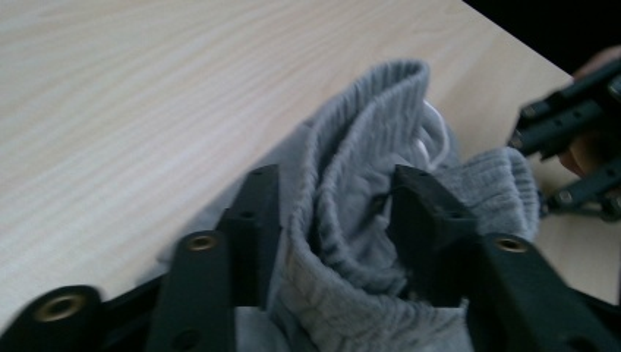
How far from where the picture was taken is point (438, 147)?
0.215 m

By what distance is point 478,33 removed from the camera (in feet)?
1.249

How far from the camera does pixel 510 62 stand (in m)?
0.364

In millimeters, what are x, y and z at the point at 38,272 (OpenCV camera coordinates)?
(-123, 44, 143)

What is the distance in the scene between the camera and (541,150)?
196 millimetres

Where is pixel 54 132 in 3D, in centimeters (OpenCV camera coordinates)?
(-14.4, -2.4, 17.8)

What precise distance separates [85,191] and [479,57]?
383 mm

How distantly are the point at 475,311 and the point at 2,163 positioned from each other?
218 millimetres

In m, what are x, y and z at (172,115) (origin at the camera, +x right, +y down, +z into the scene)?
(-0.089, -0.039, 0.205)

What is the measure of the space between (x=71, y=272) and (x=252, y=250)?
0.411 ft

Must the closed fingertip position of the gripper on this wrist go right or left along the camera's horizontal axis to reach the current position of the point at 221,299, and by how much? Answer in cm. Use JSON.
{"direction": "left", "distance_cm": 2.4}

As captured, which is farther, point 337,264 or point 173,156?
point 173,156

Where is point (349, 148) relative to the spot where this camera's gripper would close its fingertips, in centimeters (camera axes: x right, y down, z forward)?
(0.7, -1.9, 2.2)

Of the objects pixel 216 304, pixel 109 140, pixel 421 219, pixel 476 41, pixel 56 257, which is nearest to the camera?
pixel 216 304

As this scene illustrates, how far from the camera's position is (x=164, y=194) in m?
0.177

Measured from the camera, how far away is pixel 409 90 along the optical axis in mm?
167

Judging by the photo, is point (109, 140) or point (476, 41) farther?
point (476, 41)

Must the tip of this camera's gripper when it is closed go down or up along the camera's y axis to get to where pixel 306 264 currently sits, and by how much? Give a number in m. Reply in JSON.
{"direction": "down", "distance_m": 0.019}

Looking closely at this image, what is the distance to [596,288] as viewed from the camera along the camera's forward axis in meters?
0.230

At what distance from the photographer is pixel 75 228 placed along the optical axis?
0.156m

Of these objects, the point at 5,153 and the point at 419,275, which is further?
the point at 5,153

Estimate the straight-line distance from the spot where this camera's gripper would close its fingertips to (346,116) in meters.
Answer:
0.053

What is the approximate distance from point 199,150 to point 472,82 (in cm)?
27.5

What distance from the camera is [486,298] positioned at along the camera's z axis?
0.064 meters

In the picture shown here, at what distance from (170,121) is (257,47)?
0.101 meters

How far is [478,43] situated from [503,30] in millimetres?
72

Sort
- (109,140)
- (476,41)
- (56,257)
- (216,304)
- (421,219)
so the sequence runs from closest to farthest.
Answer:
(216,304) < (421,219) < (56,257) < (109,140) < (476,41)
